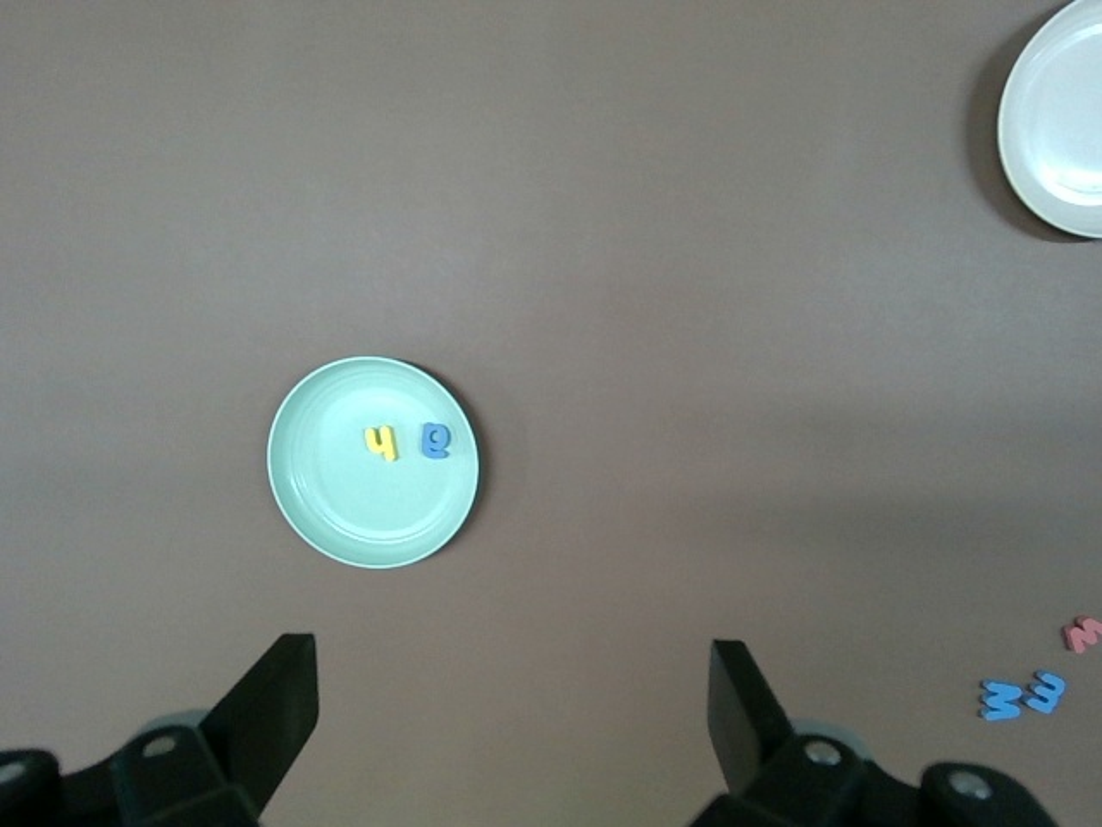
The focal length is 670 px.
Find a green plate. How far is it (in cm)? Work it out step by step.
Location: (326, 500)
Edge pixels: (267, 462), (477, 462)
Apparent span = 477 - 267 = 210 px
Real span ≈ 19.8 cm
Distance from the camera = focal length * real span / apparent span = 670 * 19.8 / 210 = 63.2 cm
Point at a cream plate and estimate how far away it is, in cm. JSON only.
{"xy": [1054, 111], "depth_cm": 56.1}
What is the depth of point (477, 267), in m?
0.613
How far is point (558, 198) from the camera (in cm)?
60.1
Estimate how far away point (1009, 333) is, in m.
0.593
